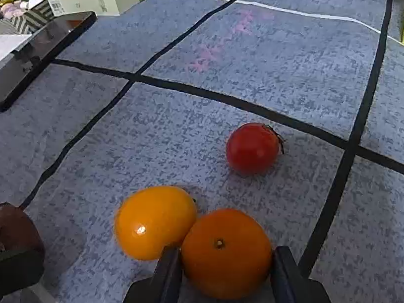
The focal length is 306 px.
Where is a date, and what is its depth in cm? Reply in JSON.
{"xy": [19, 229], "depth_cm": 11.4}
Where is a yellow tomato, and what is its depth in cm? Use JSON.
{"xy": [153, 221], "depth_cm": 12.3}
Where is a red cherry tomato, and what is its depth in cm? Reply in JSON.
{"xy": [252, 148], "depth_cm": 14.8}
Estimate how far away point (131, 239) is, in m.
0.12
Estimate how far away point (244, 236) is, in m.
0.11
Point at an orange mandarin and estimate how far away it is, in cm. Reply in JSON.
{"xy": [225, 251], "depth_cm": 10.7}
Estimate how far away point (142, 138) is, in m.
0.18
